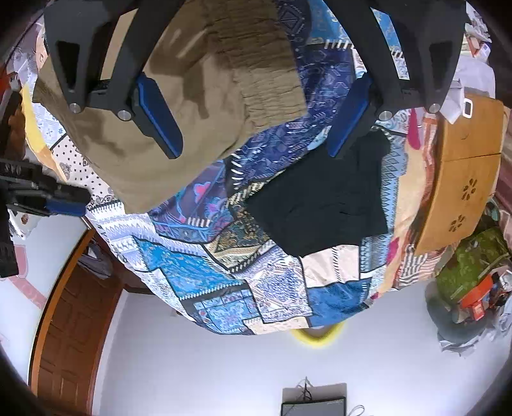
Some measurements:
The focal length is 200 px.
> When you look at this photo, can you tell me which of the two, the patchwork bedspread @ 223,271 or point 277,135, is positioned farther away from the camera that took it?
Of the patchwork bedspread @ 223,271 and point 277,135, the one sitting further away is the patchwork bedspread @ 223,271.
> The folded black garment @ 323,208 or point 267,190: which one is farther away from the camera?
Of the folded black garment @ 323,208 and point 267,190, the more remote from the camera is the folded black garment @ 323,208.
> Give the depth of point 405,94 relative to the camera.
In camera coordinates, point 405,94 has a depth of 48 mm.
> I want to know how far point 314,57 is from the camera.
The depth of point 314,57 is 166 mm.
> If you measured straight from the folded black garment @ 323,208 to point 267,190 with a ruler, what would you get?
The straight-line distance between the folded black garment @ 323,208 and point 267,190 is 132 mm.
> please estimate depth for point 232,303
Measured from the camera, point 232,303 is 573 mm away.
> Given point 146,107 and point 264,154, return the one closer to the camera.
Of point 146,107 and point 264,154, nearest the camera position is point 146,107.
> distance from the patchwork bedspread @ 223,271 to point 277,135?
The distance of the patchwork bedspread @ 223,271 from point 277,135 is about 312 mm.
